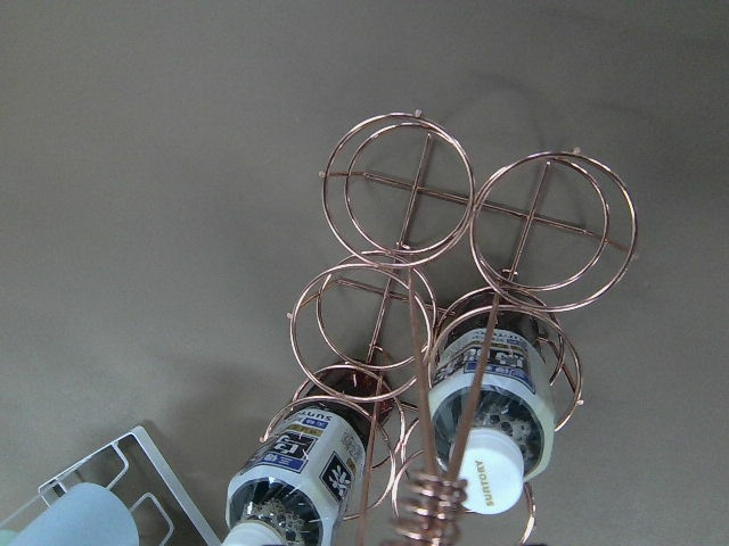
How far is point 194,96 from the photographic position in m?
0.42

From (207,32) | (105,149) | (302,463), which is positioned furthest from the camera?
(105,149)

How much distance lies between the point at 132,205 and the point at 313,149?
166mm

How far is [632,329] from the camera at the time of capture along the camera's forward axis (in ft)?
1.29

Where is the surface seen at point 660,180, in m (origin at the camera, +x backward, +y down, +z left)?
(-0.372, -0.067, -0.207)

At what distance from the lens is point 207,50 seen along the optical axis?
41.4cm

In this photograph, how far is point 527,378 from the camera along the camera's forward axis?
284 mm

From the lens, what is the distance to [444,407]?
0.929ft

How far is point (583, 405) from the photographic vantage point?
409mm

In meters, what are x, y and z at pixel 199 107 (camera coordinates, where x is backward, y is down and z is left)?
(-0.423, -0.135, 0.132)

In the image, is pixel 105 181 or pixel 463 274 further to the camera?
pixel 105 181

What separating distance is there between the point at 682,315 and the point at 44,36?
54.8 cm

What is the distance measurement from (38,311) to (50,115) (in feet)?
0.58

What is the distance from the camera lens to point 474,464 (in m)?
0.23

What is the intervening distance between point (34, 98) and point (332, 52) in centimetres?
26.1

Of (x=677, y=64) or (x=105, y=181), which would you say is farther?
(x=105, y=181)

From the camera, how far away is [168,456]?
0.49 m

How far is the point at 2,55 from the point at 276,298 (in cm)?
31.2

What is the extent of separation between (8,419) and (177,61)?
0.38m

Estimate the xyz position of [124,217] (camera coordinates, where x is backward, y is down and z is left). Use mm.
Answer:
(-453, -50, 205)

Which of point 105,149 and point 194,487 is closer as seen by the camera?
point 105,149

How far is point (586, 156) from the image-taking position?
0.38 m

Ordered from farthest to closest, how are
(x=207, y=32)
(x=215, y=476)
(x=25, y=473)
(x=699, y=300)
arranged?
(x=25, y=473), (x=215, y=476), (x=207, y=32), (x=699, y=300)
